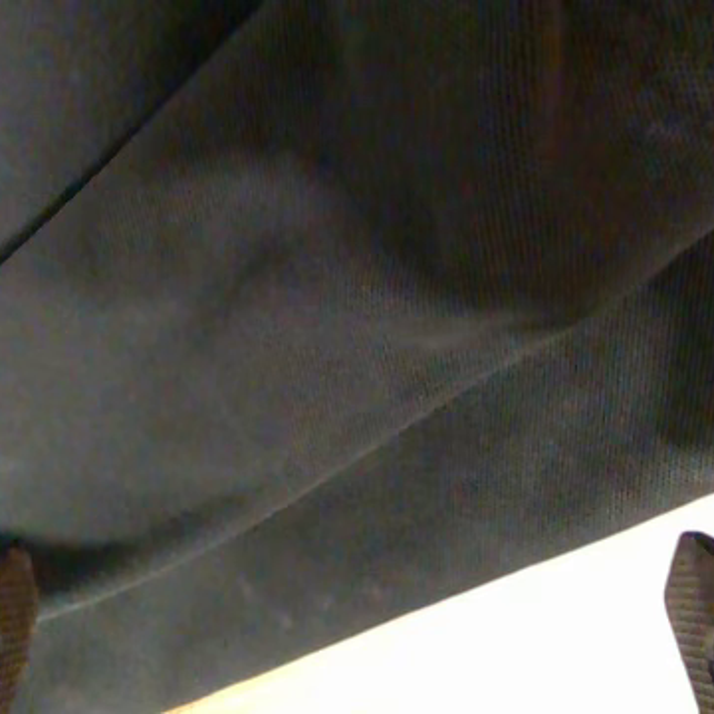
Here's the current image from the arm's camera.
Q1. To grab the garment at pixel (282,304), do I steer left or right?
A1. left

Q2. With 10 centimetres more along my pointing direction, would I still be short of the garment?
A2. no

